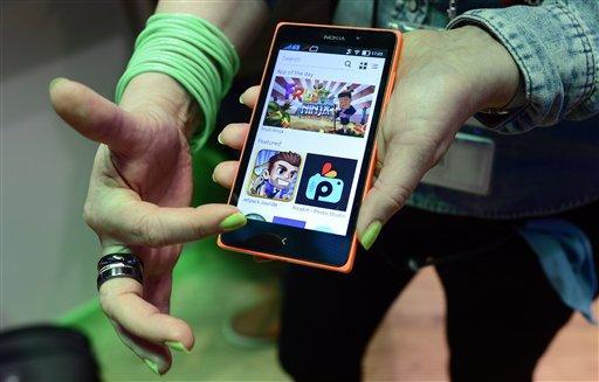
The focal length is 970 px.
(1) Teleop here, how wide is the orange smartphone at column 312, row 144 so I can set the jaws? Report lengths in millimeters.
Solution: 75 mm
(2) I need the width of the orange phone case at column 371, row 160. Report lengths in millimeters.
Solution: 72 mm
(3) distance camera the orange phone case at column 371, row 160
Report lengths in millimeters.
Solution: 556 mm
(4) The orange phone case at column 371, row 160: how long? Report lengths in millimeters.
Solution: 134 mm
(5) length the orange smartphone at column 312, row 144 please
Report lengths in millimeters.
Solution: 142 mm
